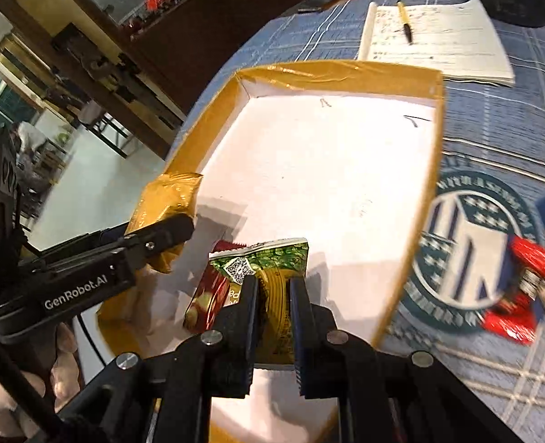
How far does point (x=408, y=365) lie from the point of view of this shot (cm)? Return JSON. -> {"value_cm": 6.3}
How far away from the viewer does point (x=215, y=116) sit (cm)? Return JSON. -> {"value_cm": 29.3}
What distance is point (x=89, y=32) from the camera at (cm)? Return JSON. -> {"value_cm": 77.0}
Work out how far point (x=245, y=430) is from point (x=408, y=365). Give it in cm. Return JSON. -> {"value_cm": 15.6}
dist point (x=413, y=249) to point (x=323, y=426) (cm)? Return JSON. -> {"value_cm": 13.0}
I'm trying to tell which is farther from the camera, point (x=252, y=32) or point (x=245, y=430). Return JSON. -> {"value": "point (x=252, y=32)"}
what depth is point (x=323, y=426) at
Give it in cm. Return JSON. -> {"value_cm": 14.0}
